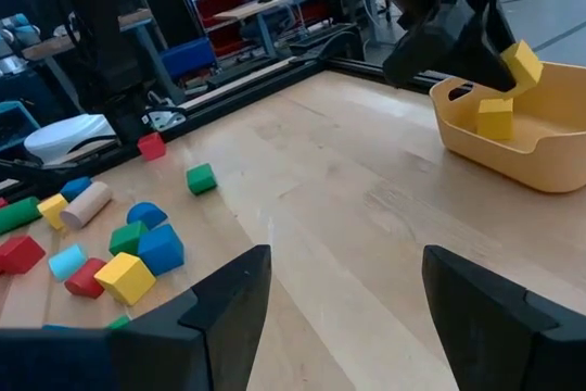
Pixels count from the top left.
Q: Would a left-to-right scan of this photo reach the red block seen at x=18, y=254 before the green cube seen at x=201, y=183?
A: yes
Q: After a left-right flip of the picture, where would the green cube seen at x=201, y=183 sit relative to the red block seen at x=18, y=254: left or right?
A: left
